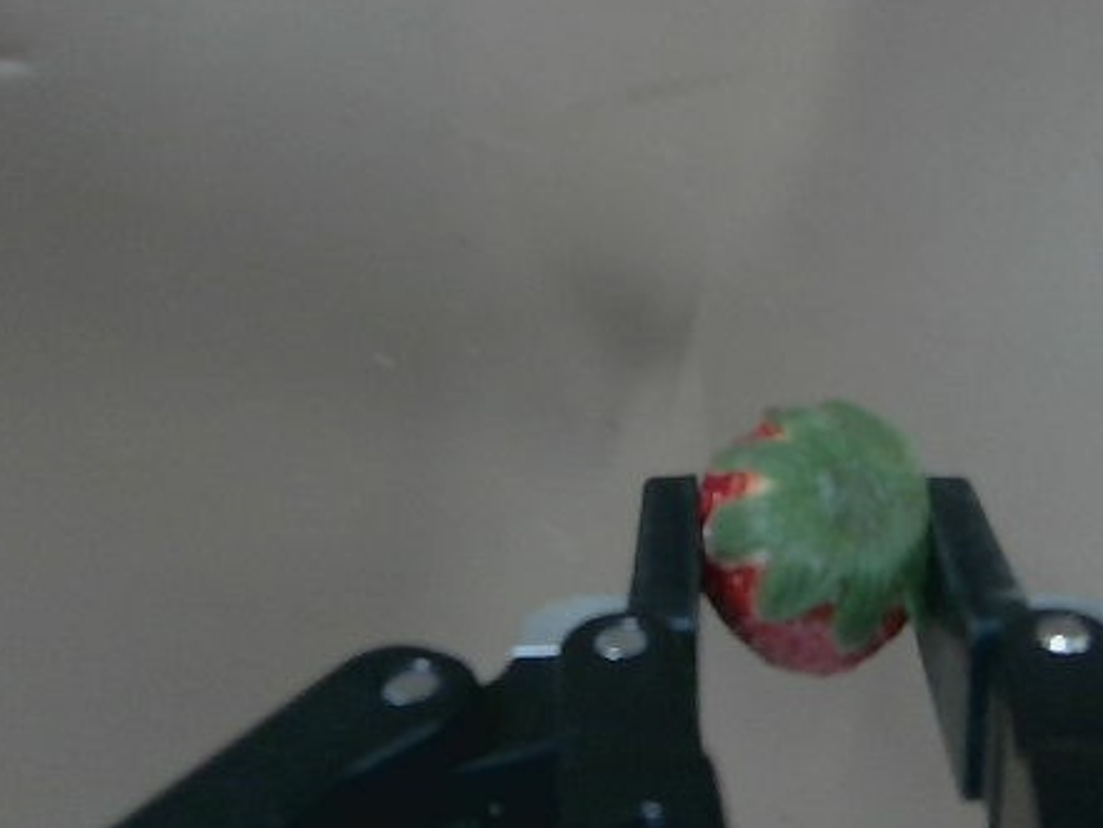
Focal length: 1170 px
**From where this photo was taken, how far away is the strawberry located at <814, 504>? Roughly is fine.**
14 centimetres.

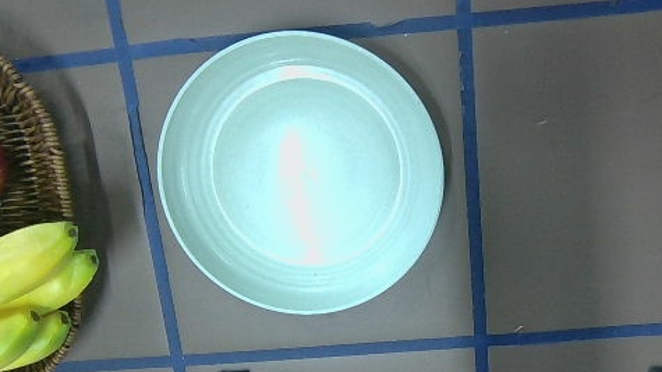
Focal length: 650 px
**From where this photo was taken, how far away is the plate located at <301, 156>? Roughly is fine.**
46 centimetres.

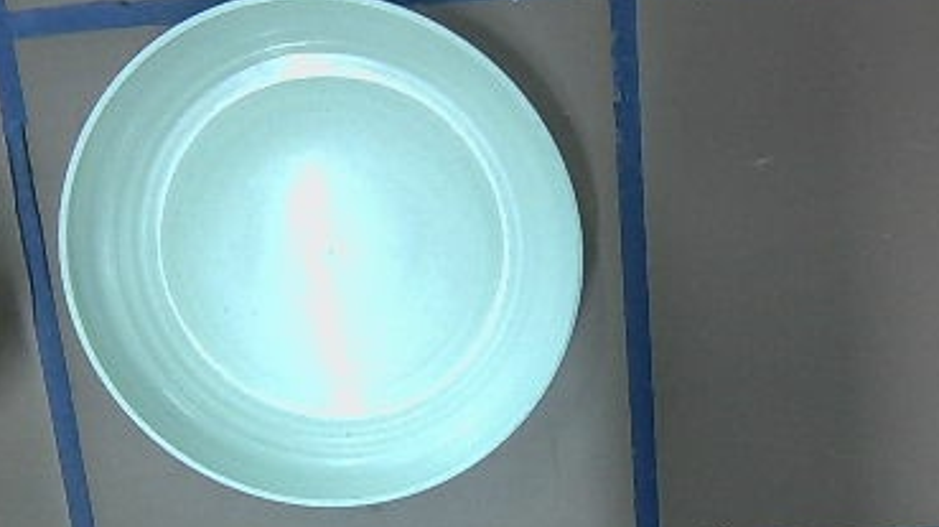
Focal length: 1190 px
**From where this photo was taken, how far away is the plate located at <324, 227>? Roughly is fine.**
46 centimetres.

